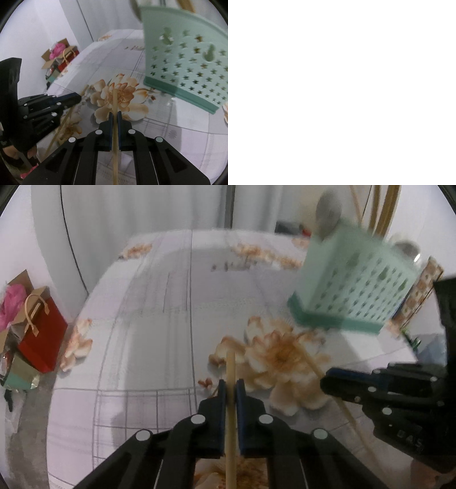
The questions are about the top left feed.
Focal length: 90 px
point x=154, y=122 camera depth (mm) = 122
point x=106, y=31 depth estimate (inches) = 36
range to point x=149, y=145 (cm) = 6
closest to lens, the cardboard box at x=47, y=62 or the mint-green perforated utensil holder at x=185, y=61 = mint-green perforated utensil holder
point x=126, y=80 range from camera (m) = 0.19
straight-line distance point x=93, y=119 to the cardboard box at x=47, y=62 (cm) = 144
